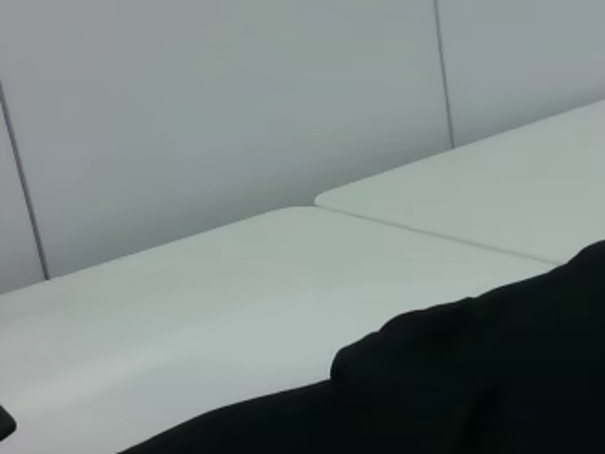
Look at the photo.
Input: Which one's further back, point 561,379 or point 332,194?
Output: point 332,194
Input: Need depth of point 142,403 from the camera. A rough figure will do.
Output: 584 millimetres
Input: I'd like to know how much farther point 471,113 is than point 117,120 from where the camera is. A rough figure will do.
Output: 155 millimetres
Input: the depth at point 438,58? A rough figure will do.
Output: 1023 millimetres
Input: How far does point 124,255 lie from the point of view of this shot? A rough figure will do.
Output: 917 millimetres
Input: What's the as-the-crow-flies distance from point 124,255 to point 471,113? A rough figure will do.
Output: 358 millimetres
Input: Length of the straight line joining point 117,120 and point 142,403? A rough figure will do.
Output: 364 millimetres
